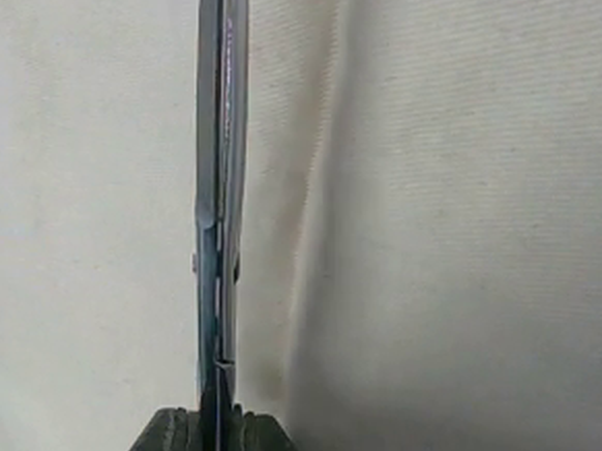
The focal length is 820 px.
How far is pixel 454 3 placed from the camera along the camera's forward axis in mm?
98

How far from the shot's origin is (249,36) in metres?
0.124

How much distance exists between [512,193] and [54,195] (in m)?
0.123

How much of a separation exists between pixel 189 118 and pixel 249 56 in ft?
0.068

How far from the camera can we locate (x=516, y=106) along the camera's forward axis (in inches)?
3.80

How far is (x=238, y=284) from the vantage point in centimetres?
14.8

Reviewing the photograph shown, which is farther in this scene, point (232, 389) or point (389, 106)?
point (232, 389)

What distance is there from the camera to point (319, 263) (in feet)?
0.428

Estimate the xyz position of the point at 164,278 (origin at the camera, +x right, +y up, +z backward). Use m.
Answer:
(-0.028, -0.011, -0.167)

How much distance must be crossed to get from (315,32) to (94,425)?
153 millimetres

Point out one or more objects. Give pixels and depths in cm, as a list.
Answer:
- closed blades (220, 133): 12.4 cm

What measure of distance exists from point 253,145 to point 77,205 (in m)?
0.068

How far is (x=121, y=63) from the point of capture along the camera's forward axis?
0.150 metres

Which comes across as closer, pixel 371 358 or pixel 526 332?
pixel 526 332

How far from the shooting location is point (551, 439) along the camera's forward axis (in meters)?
0.109

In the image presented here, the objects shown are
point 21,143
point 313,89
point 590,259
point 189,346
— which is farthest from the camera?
point 21,143

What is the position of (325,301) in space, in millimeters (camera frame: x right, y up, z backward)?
(4, -12, -132)

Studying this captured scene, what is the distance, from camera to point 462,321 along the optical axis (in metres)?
0.113
